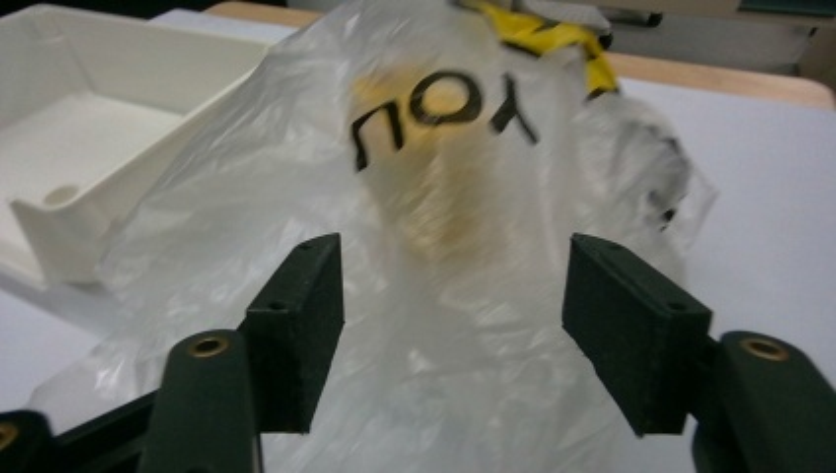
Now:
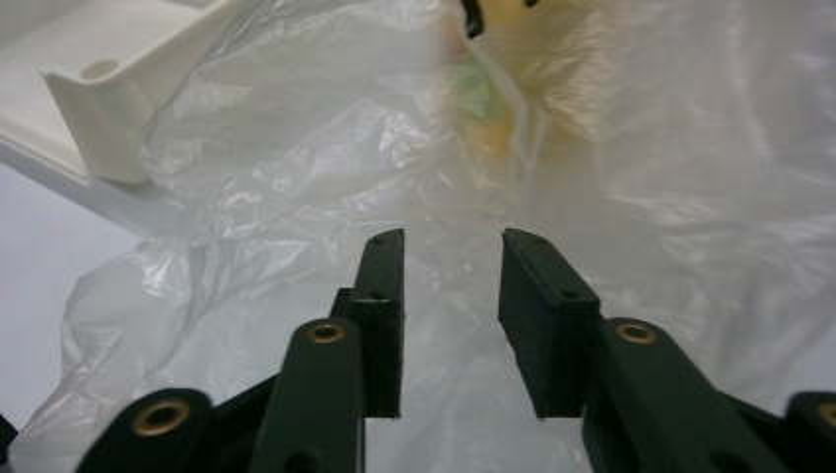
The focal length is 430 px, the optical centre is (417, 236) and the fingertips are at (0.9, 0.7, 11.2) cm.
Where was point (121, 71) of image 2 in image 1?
[80, 198]
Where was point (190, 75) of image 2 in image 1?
[140, 205]
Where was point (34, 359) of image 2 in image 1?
out of view
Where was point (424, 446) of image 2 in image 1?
out of view
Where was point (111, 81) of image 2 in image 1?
[71, 207]
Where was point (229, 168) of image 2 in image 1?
[174, 280]
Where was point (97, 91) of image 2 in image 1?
[58, 215]
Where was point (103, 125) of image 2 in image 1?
[63, 240]
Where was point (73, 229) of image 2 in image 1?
[30, 336]
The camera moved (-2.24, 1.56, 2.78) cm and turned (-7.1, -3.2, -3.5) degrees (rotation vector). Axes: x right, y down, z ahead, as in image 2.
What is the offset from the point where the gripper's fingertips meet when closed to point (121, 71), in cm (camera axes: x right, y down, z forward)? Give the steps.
In image 1: (80, 198)
Lens distortion: small
Without the rotation = (80, 198) rotated by (7.1, 3.2, 3.5) degrees = (115, 127)
Parallax in y = 127 - 71 = 56 px
Pixels from centre = 127 - 236 = -109 px
Depth = (focal length · move down - pixels from centre · move ahead) / parallax = (430 · 1.56 - (-109) · 2.78) / 56 = (670.8 - (-303.02)) / 56 = 973.82 / 56 = 17.4 cm
Right of the camera = (x - centre x) · depth / focal length = (121 - 417) · 17.4 / 430 = -12.0 cm
Down from the camera = (y - centre y) · depth / focal length = (71 - 236) · 17.4 / 430 = -6.7 cm
Offset = (right, down, depth) - fingertips = (-12.0, -6.7, 17.4) - (0.9, 0.7, 11.2) = (-12.9, -7.4, 6.2) cm
Between the fingers? no
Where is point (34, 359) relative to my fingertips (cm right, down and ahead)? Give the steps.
In image 1: out of view, so can't triangulate
Depth by eye ≈ 18.4 cm
Right of the camera ≈ -16.5 cm
Down from the camera ≈ 5.4 cm
Offset = (right, down, depth) - fingertips = (-16.5, 5.4, 18.4) - (0.9, 0.7, 11.2) = (-17.4, 4.7, 7.2) cm
Between the fingers? no
